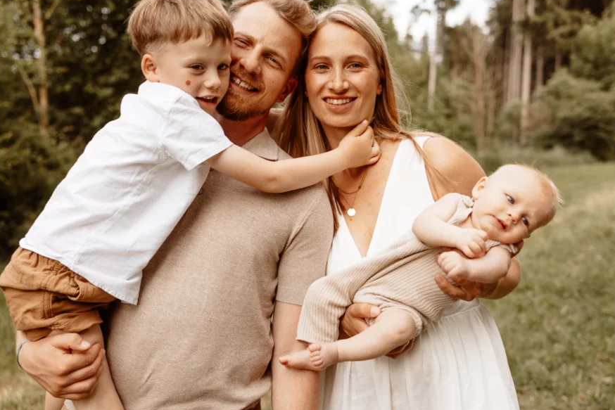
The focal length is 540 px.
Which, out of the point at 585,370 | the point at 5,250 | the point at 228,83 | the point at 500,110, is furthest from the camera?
the point at 500,110

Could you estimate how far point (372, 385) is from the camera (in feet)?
6.98

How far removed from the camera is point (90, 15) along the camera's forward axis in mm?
9966

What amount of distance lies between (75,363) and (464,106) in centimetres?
2728

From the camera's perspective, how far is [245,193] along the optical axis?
1.94m

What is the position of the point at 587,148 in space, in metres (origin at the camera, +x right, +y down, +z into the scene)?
(14.08, -2.82, 27.48)

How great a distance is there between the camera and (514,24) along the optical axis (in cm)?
3314

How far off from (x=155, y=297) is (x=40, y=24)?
9176mm

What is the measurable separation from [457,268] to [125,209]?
43.6 inches

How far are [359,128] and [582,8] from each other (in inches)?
1585

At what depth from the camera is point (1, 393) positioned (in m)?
3.95

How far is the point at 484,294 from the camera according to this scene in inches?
80.9

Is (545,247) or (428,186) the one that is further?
(545,247)

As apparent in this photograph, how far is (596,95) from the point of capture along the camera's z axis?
26689mm

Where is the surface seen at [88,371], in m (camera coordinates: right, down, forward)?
(-0.70, 0.54, 1.71)

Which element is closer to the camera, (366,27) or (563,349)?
(366,27)

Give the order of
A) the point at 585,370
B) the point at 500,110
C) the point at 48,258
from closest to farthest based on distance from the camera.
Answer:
1. the point at 48,258
2. the point at 585,370
3. the point at 500,110

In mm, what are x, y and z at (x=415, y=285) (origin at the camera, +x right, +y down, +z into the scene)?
(386, 290, 1935)

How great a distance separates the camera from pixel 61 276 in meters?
1.71

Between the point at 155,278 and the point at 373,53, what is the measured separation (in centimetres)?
135

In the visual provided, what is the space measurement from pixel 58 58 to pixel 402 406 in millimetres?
10067

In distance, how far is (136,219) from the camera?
175 centimetres

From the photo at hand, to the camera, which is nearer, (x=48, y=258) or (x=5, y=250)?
(x=48, y=258)
